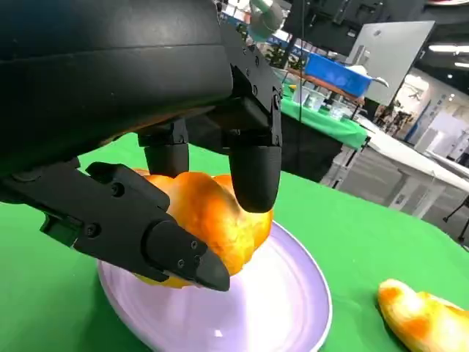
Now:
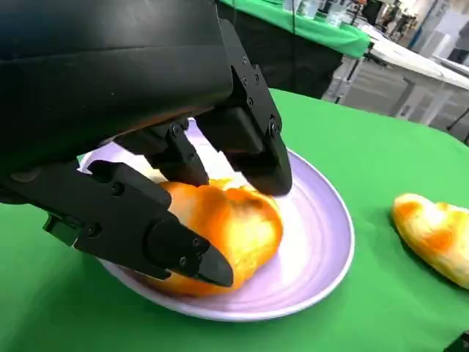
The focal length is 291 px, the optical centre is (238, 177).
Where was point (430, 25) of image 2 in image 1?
[424, 122]
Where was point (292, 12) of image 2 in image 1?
[299, 104]
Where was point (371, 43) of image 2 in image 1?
[368, 137]
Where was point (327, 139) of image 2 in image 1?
[323, 221]
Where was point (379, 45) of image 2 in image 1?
[376, 137]
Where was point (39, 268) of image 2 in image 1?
[72, 307]
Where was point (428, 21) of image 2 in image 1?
[422, 119]
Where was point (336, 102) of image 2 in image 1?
[334, 185]
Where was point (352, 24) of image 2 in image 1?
[352, 118]
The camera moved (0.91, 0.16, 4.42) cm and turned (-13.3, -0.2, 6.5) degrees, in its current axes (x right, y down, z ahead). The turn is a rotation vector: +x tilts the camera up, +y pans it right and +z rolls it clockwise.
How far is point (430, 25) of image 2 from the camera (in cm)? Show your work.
Match in image 1: (424, 122)
Lens distortion: small
With the camera's turn undone = (424, 122) rotated by (13.3, 0.2, -6.5) degrees = (429, 24)
Shift in x = 429 − 430 = -1 px, too small to triangulate
Depth ≈ 485.6 cm
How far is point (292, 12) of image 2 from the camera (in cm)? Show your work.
Match in image 1: (299, 104)
Lens distortion: small
With the camera's turn undone = (299, 104) rotated by (13.3, 0.2, -6.5) degrees = (292, 19)
Shift in y = 19 − 12 = 7 px, too small to triangulate
Depth ≈ 82.7 cm
